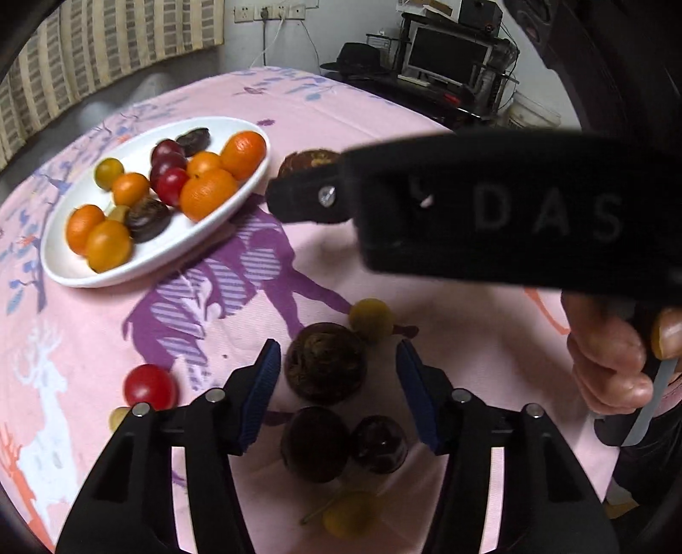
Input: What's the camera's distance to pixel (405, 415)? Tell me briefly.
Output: Around 12.4 cm.
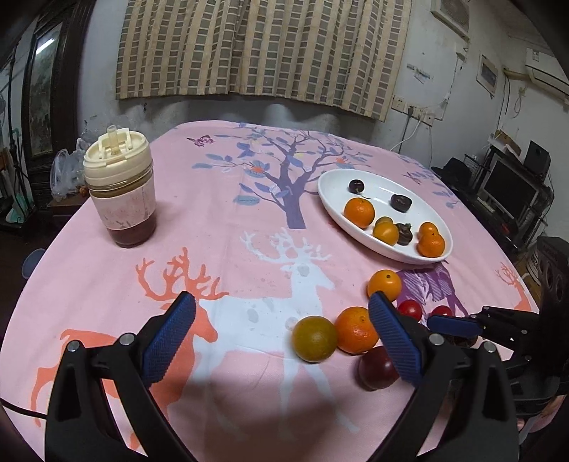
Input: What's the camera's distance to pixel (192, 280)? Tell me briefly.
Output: Around 19.9 cm.
